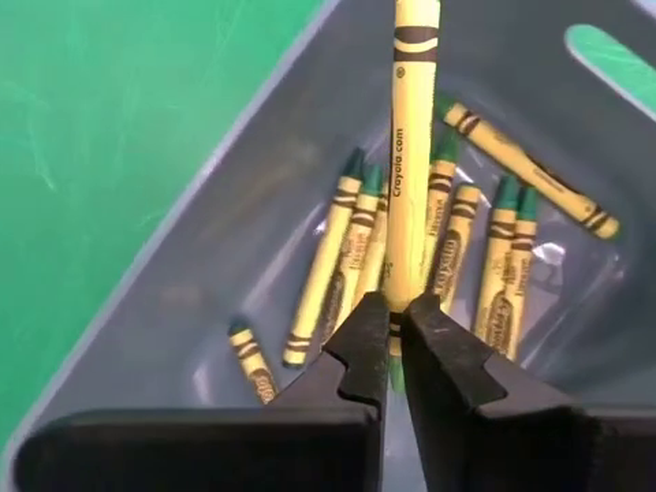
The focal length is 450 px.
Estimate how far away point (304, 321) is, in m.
0.171
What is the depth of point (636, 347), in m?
0.153
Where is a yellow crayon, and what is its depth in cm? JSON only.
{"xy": [350, 179], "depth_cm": 16.5}
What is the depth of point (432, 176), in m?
0.164
